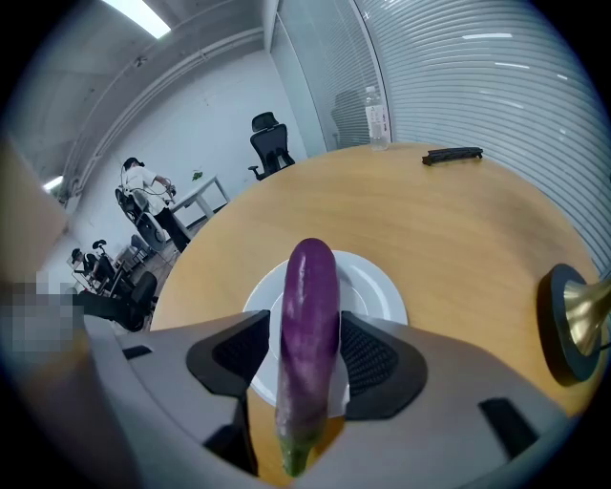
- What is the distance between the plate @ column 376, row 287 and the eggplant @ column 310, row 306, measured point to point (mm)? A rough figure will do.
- 69 millimetres.
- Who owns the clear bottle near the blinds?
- The photo can't tell.
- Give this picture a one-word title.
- Gripping
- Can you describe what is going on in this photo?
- A gripper holds a purple eggplant above a white plate on a round wooden table. A clear bottle and a black object are also on the table, near a wall of blinds. In the background there are office chairs and people in a white-walled room.
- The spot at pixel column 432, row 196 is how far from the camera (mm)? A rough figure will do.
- 195 millimetres.
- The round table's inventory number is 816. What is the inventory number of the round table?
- 816
